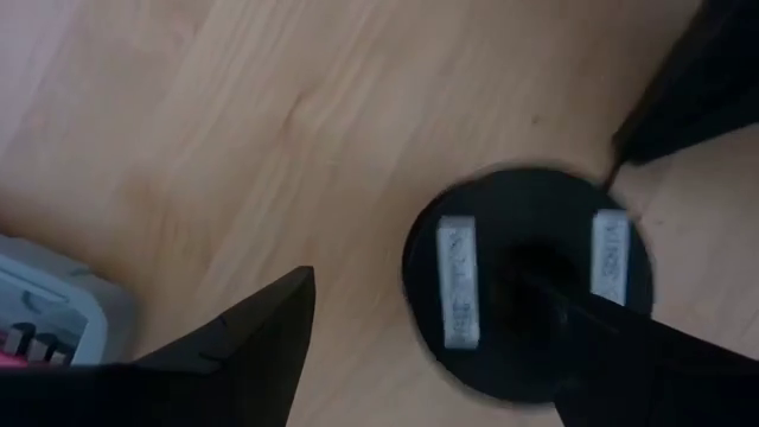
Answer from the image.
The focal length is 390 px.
Input: What is the separation between the fingertips and the small round black disc located at (530, 285)?
Output: approximately 0.030 m
